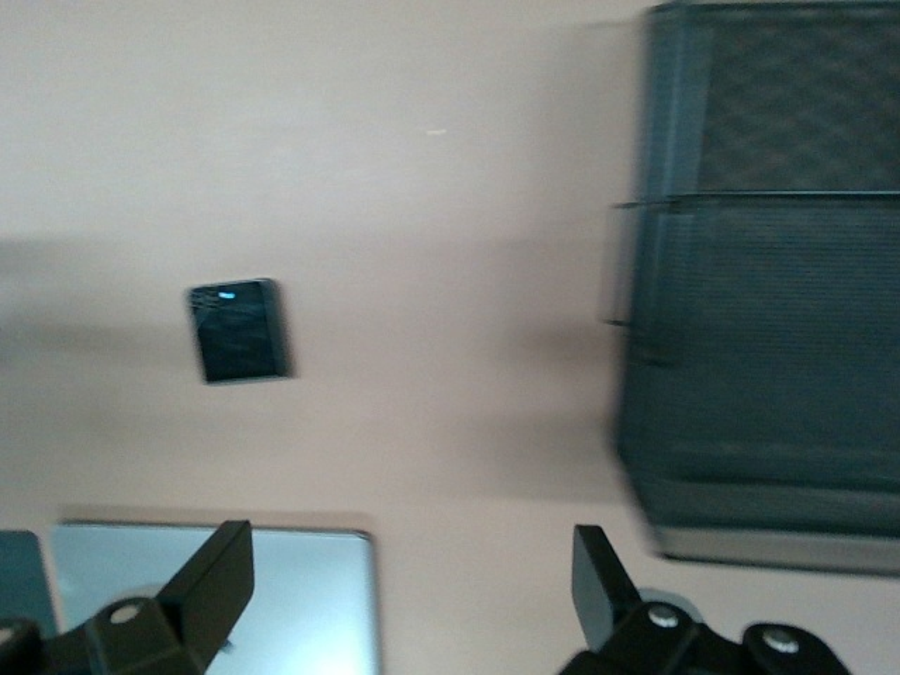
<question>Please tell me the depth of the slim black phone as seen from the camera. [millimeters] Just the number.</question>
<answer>451</answer>
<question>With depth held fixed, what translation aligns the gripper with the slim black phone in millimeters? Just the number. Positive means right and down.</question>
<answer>(-167, -46)</answer>
